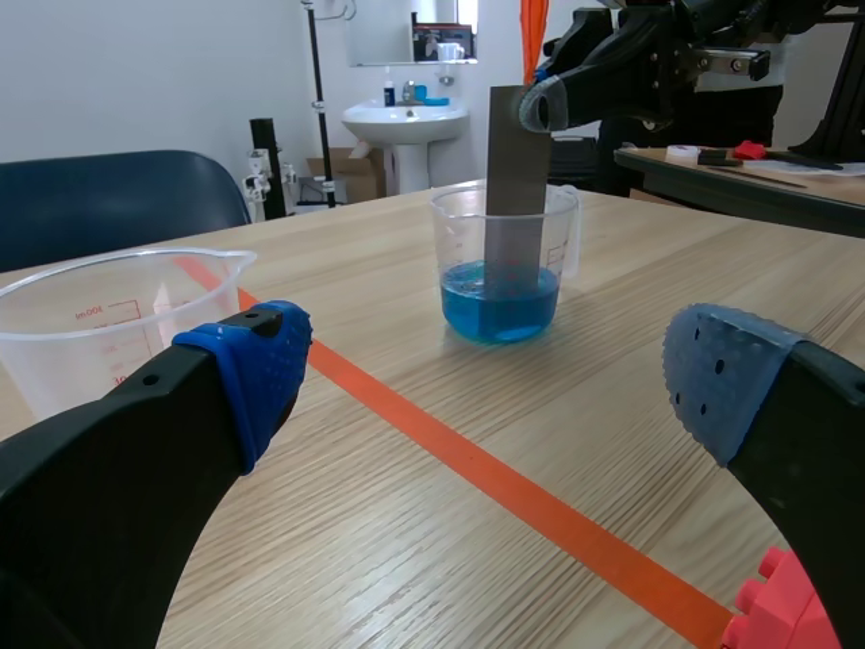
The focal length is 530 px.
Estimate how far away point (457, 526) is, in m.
0.207
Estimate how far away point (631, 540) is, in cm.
20.0
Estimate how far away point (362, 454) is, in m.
0.247
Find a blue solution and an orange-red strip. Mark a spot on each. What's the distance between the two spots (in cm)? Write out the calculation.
Blue solution: pixel (515, 314), depth ≈ 33.3 cm
Orange-red strip: pixel (692, 614), depth ≈ 17.1 cm
Difference in the image plane ≈ 10.9 cm
Depth difference = 33.3 − 17.1 = 16.2 cm
Total distance = √(difference in the image plane² + depth difference²) = √(10.9² + 16.2²) = 19.5 cm
